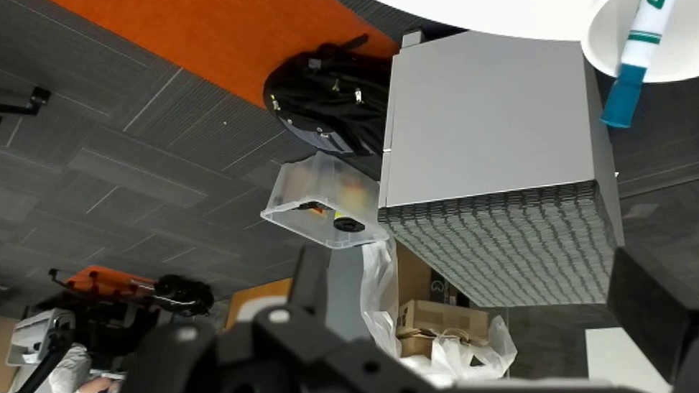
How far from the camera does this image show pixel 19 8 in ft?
5.22

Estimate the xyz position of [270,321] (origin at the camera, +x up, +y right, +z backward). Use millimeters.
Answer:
(-27, -17, -113)

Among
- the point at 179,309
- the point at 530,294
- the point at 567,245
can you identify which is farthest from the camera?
the point at 179,309

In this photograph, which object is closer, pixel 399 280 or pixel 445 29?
pixel 445 29

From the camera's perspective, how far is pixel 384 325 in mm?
2211

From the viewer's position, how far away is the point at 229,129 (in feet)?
6.92

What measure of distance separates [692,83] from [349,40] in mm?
1015

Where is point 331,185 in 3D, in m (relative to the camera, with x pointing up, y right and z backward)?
(0.045, -0.070, -2.078)

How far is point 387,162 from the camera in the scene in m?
1.27

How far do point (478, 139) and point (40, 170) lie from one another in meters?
2.41

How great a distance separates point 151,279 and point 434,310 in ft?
10.94

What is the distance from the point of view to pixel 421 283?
2266mm

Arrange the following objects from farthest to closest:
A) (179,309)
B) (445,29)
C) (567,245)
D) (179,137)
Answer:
(179,309), (179,137), (445,29), (567,245)

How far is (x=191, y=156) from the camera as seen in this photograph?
2368mm

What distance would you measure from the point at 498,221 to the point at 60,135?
1989mm

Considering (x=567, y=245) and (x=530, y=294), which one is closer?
(x=567, y=245)

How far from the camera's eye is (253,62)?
66.55 inches

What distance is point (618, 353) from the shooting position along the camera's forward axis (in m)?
3.68

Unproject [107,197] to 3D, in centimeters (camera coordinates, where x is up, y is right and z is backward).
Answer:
(-0.9, -133.6, -296.5)

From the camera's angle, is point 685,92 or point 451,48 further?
point 685,92

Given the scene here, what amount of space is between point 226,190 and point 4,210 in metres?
1.69

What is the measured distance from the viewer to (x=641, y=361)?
355.0cm

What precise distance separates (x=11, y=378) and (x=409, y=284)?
684.6 cm
